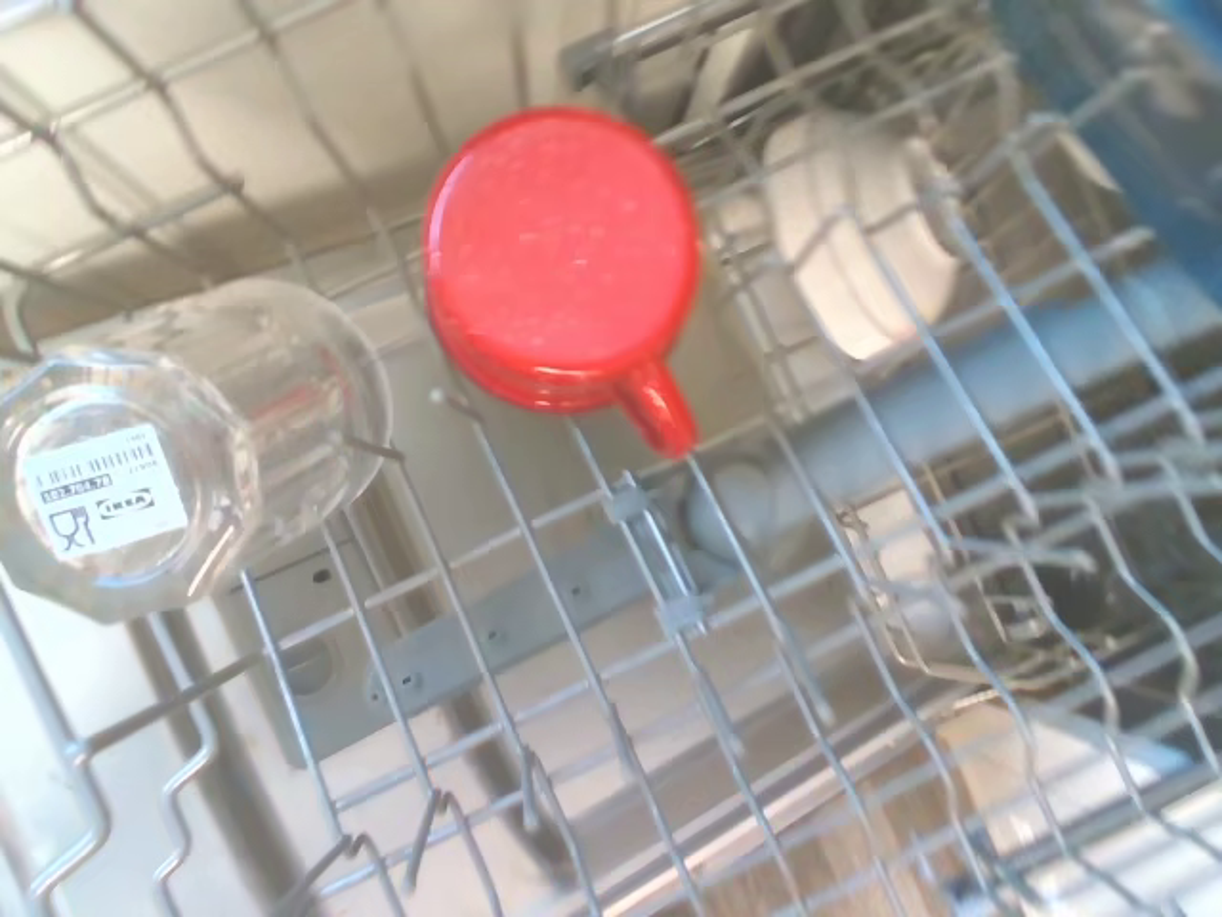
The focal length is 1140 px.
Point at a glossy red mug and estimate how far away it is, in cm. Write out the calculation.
Position in the image: (562, 237)
Opposite edges: (558, 411), (565, 107)
Apparent span = sqrt((565 - 558)**2 + (411 - 107)**2) = 304 px
Real span ~ 8.9 cm
Distance from the camera = focal length * real span / apparent span = 1140 * 8.9 / 304 = 33.4 cm
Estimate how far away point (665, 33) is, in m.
0.464
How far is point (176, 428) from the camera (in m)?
0.273
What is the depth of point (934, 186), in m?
0.652
